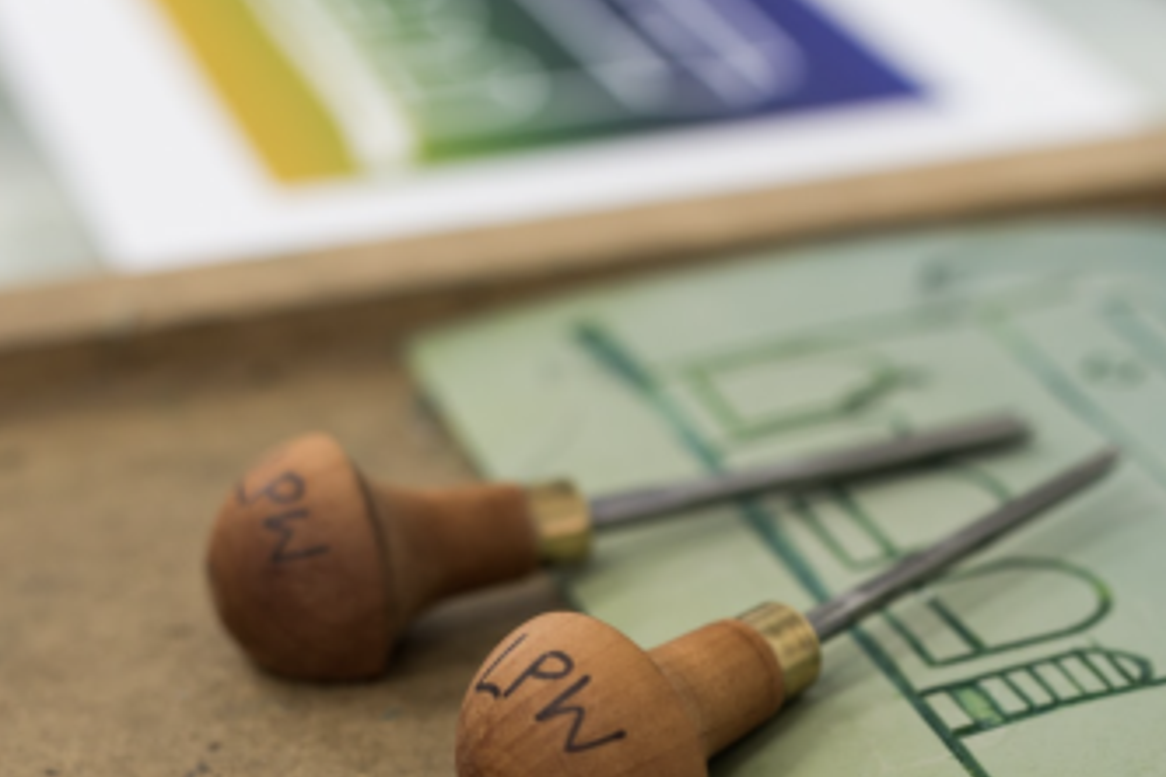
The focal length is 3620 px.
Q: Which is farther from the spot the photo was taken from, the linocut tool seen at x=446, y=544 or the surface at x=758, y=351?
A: the surface at x=758, y=351
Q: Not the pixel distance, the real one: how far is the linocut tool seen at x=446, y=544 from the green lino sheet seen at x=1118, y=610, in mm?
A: 90mm
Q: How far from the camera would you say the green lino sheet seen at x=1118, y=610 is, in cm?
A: 47.8cm
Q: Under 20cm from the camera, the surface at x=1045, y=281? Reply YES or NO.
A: NO
